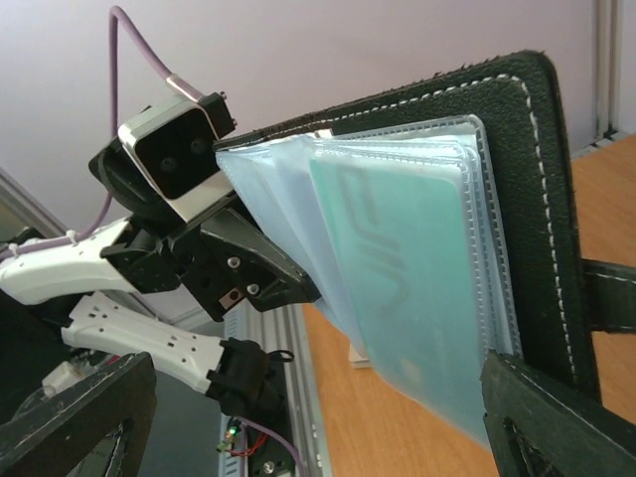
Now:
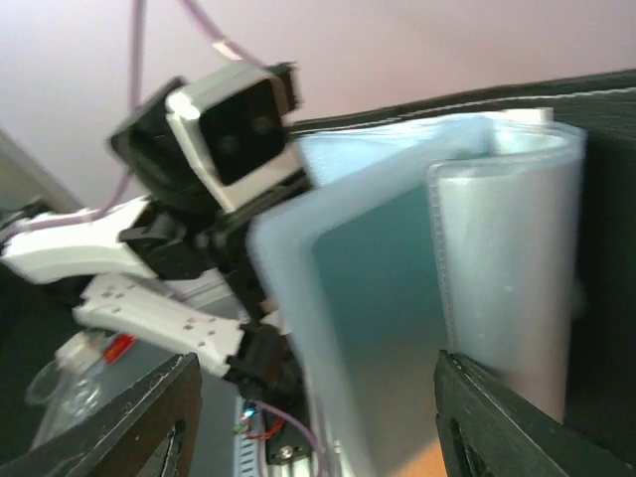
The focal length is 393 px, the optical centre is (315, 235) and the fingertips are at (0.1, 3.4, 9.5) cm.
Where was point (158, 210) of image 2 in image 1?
[137, 228]
